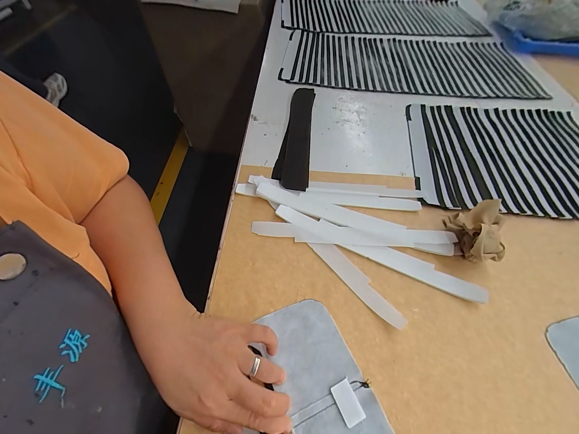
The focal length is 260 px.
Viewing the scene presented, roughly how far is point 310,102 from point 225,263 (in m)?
0.365

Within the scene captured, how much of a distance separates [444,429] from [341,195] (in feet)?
0.889

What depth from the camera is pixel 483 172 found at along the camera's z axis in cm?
43.0

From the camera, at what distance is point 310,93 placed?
53.6 cm

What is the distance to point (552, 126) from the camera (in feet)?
1.539

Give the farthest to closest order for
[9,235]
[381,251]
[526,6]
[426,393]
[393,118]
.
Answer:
1. [526,6]
2. [393,118]
3. [381,251]
4. [426,393]
5. [9,235]

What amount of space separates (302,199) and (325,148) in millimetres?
126

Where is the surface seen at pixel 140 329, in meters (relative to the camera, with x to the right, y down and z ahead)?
(-0.126, 0.095, 0.221)

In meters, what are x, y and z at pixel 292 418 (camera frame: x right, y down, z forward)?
(0.003, 0.180, 0.233)

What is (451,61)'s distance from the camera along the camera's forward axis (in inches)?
25.66

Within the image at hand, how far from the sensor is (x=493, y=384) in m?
0.251

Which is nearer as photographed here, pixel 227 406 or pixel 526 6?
pixel 227 406

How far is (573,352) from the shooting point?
26.5 centimetres

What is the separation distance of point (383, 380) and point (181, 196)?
1639 mm

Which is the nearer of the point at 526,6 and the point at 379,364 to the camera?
the point at 379,364

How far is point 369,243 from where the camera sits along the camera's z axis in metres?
0.333

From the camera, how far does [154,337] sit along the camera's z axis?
218mm

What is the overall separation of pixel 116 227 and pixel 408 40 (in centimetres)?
78.0

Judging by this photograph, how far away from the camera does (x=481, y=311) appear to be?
0.952ft

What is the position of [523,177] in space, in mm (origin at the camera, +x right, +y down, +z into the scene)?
(366, -62, 409)

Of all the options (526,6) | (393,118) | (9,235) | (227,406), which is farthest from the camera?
(526,6)

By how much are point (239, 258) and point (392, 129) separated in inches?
14.11
